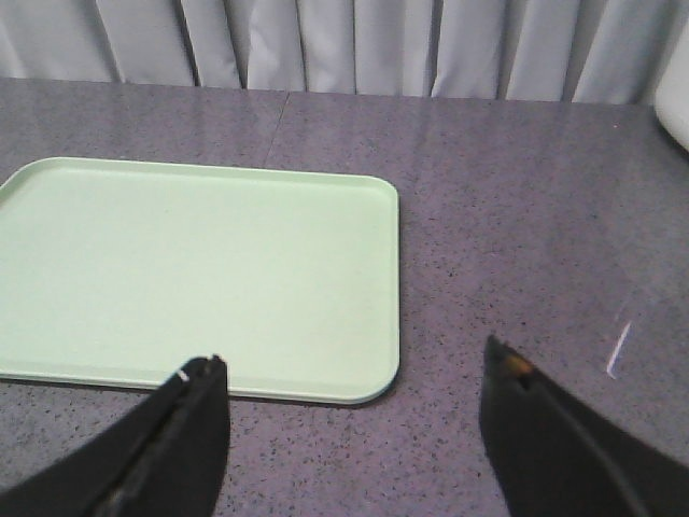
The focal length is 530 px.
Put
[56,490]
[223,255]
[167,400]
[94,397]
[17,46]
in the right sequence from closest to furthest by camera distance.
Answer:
1. [56,490]
2. [167,400]
3. [94,397]
4. [223,255]
5. [17,46]

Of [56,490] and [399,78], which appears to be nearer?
[56,490]

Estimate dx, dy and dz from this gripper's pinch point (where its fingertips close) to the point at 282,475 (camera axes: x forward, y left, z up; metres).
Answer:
(0.188, 0.037, -0.099)

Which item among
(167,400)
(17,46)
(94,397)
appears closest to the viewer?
(167,400)

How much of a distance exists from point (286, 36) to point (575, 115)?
0.386 metres

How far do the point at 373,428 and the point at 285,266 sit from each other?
0.529 feet

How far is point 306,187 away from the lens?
534 millimetres

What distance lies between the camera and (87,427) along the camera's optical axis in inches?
12.89

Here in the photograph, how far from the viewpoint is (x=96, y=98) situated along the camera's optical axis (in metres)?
0.699

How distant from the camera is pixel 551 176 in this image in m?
0.567

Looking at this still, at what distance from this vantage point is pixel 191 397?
0.308ft

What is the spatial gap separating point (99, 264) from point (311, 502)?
0.862 feet

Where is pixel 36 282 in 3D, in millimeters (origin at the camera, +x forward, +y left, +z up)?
(420, 240, -29)

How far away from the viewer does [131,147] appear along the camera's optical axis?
0.602 metres

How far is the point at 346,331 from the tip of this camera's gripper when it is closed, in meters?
0.272

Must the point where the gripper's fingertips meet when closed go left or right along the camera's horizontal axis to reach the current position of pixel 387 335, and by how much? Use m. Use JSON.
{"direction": "right", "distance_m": 0.030}

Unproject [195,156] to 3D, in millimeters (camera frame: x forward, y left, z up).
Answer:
(586, 161, 98)

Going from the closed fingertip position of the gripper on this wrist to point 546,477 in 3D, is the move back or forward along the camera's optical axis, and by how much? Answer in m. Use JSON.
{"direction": "back", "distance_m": 0.033}

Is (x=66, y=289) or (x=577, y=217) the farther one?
(x=577, y=217)

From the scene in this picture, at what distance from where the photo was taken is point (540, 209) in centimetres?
51.7

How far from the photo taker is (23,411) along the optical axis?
335 mm

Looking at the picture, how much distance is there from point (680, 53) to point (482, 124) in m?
0.218

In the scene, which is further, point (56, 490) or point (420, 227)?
point (420, 227)

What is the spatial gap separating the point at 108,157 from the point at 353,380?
39.4 cm

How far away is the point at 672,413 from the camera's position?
13.44 inches

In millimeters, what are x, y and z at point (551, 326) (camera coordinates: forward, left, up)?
(397, -157, -60)

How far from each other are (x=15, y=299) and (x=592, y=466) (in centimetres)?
43.7
